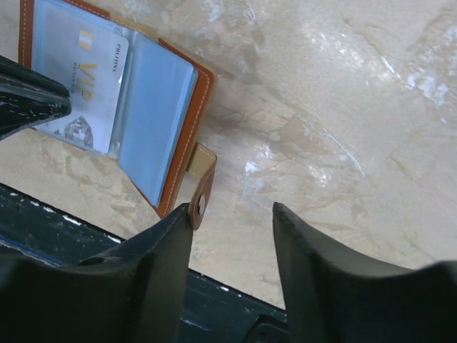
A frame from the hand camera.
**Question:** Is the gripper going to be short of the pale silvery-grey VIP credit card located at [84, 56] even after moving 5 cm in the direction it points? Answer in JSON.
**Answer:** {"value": true}

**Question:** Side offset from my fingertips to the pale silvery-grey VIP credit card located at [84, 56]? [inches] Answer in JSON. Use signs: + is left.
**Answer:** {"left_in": 3.8}

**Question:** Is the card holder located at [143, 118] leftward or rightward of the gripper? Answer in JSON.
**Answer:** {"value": "left"}

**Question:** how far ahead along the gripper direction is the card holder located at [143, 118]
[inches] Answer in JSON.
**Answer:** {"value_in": 2.4}

